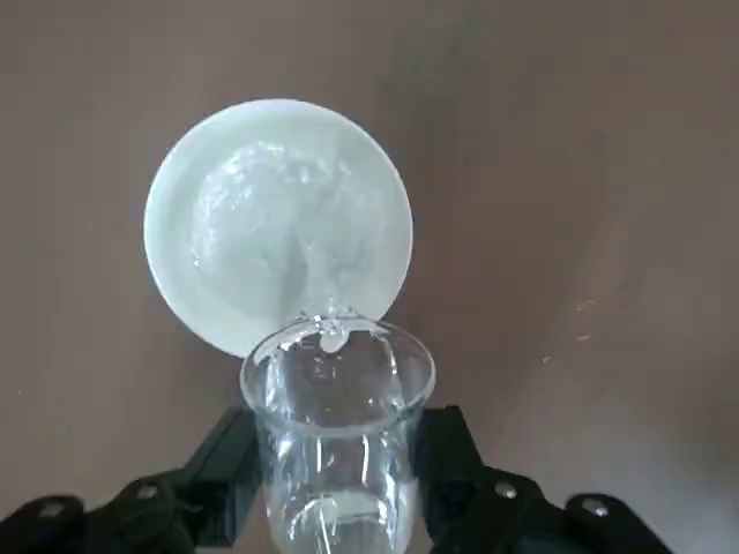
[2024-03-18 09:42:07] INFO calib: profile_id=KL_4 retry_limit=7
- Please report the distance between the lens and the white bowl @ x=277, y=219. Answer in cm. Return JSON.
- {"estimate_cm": 22.9}
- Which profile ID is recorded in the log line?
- The profile ID is KL_4.
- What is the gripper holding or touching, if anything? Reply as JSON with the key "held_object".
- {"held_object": "clear transparent cup"}
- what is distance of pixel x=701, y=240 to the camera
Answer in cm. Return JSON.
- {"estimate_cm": 30.4}
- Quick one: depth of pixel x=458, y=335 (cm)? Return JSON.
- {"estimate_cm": 27.9}
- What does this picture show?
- A black gripper tips a clear glass or plastic cup over a round white dish, with clear liquid pouring into it, against a plain brown surface.
